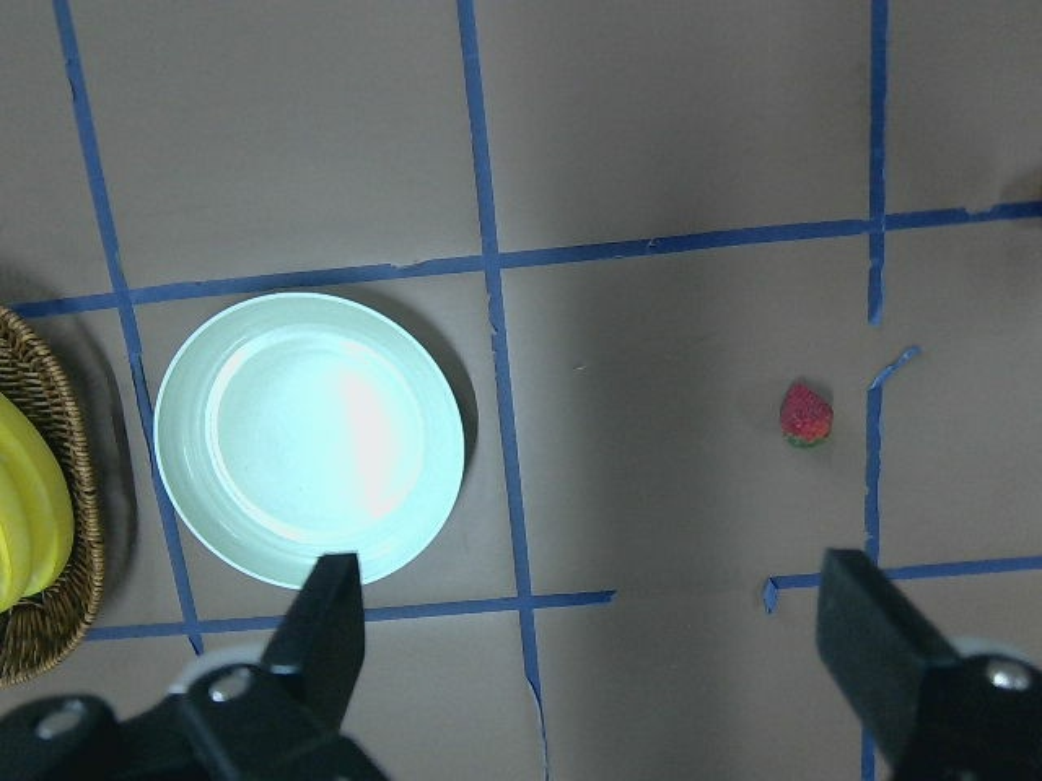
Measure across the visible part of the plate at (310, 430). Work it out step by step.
Physical span ≈ 19.6 cm
Edges: (155, 440), (463, 440)
Span in the image = 463 − 155 = 308 px
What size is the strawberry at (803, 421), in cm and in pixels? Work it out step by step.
Physical span ≈ 3.3 cm
Edges: (793, 443), (817, 395)
Span in the image = √((817 − 793)² + (443 − 395)²) = 54 px
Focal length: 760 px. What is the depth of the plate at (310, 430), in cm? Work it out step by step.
Depth = focal length × physical span ÷ span in the image = 760 × 19.6 ÷ 308 = 48.4 cm
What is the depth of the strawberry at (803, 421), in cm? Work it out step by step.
Depth = focal length × physical span ÷ span in the image = 760 × 3.3 ÷ 54 = 46.4 cm
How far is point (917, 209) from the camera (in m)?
0.465
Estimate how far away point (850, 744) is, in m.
0.551
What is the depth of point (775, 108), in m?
0.454
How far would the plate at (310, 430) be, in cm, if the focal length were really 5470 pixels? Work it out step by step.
Depth = focal length × physical span ÷ span in the image = 5470 × 19.6 ÷ 308 = 348.1 cm
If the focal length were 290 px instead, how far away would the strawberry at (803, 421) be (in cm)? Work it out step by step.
Depth = focal length × physical span ÷ span in the image = 290 × 3.3 ÷ 54 = 17.7 cm
